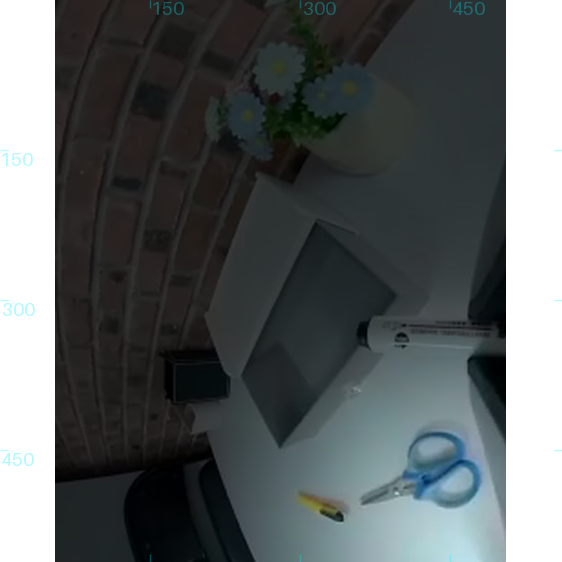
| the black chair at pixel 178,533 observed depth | 0.571 meters |
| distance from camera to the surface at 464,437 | 0.171 meters |
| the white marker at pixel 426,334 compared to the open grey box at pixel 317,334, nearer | the white marker |
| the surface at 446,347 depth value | 0.103 meters |
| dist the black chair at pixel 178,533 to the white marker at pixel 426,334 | 0.890 meters |
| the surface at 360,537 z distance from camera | 0.232 meters |
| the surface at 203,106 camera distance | 0.349 meters |
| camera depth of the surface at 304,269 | 0.325 meters |
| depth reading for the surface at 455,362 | 0.193 meters |
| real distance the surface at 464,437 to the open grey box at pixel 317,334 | 0.206 meters |
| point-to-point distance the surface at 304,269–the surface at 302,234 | 0.055 meters |
